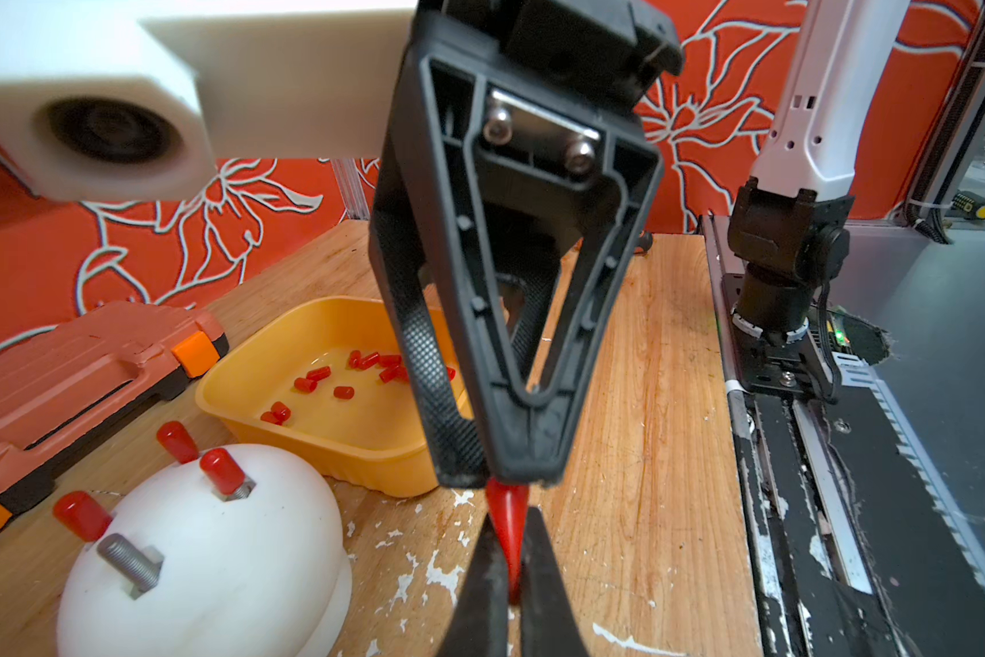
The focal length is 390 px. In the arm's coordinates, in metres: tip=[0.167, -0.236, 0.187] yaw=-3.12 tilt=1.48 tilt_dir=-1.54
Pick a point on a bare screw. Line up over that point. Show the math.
Bare screw: at (116, 548)
Where the gripper would land: (512, 527)
Error right in the image ≈ -0.158 m
Error up in the image ≈ 0.027 m, after correcting for the viewing angle (in raw pixels, the point is below the landing spot)
Image right, in the arm's axes = (cos(yaw), sin(yaw)) = (cos(-3.12), sin(-3.12)) = (-1.000, -0.022)
Image up, in the arm's axes = (-sin(yaw), cos(yaw)) = (0.022, -1.000)
Move = error right × image right + error up × image up = -0.158 × (-1.000, -0.022) + 0.027 × (0.022, -1.000) = (0.159, -0.024) m
Target = tip + move = (0.167, -0.236) + (0.159, -0.024) = (0.326, -0.260) m
Length of the move = √(0.159² + (-0.024)²) = 0.161 m
Already lined up (within 0.02 m)? 0.161 ≥ 0.02, so no
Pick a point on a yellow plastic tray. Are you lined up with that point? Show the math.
Yellow plastic tray: at (384, 465)
Where the gripper would land: (512, 527)
Error right in the image ≈ -0.101 m
Error up in the image ≈ 0.116 m
Image right, in the arm's axes = (cos(yaw), sin(yaw)) = (cos(-3.12), sin(-3.12)) = (-1.000, -0.022)
Image up, in the arm's axes = (-sin(yaw), cos(yaw)) = (0.022, -1.000)
Move = error right × image right + error up × image up = -0.101 × (-1.000, -0.022) + 0.116 × (0.022, -1.000) = (0.104, -0.114) m
Target = tip + move = (0.167, -0.236) + (0.104, -0.114) = (0.271, -0.350) m
Length of the move = √(0.104² + (-0.114)²) = 0.154 m
Lined up (within 0.02 m)? 0.154 ≥ 0.02, so no
